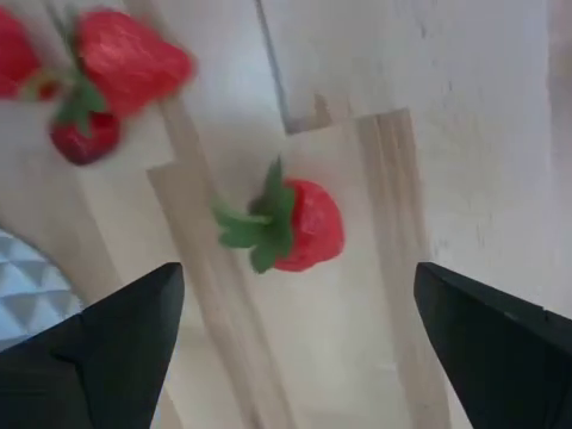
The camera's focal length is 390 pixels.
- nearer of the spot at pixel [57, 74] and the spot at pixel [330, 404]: The spot at pixel [57, 74].
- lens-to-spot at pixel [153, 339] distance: 8.3 cm.
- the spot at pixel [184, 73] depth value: 13.0 cm.
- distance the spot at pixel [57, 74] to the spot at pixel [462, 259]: 16.9 cm.
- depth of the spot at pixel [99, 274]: 17.2 cm.
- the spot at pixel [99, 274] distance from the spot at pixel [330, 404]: 12.3 cm.
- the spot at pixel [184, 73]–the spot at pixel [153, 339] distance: 8.9 cm.
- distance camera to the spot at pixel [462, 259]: 15.2 cm.
